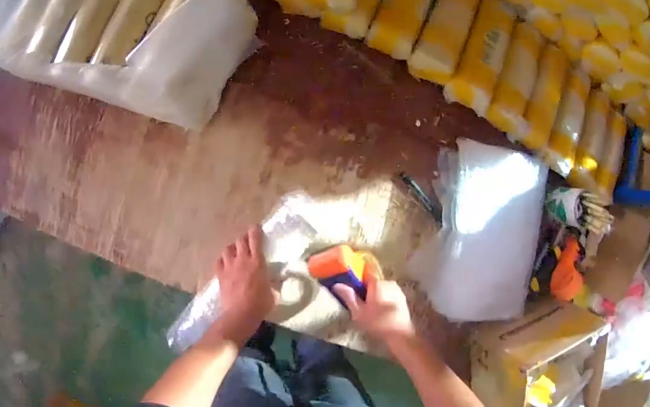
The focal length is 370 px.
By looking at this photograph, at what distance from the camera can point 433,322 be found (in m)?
0.770

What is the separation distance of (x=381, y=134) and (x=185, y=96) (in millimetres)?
375

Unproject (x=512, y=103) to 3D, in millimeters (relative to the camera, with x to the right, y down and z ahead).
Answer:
(397, -215, 692)

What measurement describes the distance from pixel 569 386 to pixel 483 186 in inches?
19.10

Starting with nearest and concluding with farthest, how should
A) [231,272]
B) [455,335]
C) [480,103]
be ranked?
1. [231,272]
2. [480,103]
3. [455,335]

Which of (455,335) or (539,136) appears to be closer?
(539,136)

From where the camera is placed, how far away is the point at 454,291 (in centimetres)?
70.0

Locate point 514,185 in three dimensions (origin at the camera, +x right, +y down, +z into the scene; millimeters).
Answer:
(397, -45, 709)

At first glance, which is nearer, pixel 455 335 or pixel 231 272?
pixel 231 272

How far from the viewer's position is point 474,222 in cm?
68.2

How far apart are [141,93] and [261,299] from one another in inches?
14.61

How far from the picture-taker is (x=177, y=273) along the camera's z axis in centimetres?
67.9

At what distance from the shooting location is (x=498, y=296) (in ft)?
2.374

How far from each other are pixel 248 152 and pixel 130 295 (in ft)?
3.677

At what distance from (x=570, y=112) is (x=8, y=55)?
1.176 m

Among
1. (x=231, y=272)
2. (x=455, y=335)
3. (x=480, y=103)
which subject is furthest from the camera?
(x=455, y=335)

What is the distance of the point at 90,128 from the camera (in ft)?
2.034

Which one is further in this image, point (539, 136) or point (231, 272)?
point (539, 136)

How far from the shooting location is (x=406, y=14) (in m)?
0.647

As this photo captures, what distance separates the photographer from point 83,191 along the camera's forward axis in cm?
62.7

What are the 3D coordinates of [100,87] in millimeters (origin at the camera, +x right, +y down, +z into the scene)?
(-348, -197, 497)

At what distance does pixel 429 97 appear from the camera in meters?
0.737

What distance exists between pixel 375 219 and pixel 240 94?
0.349 metres
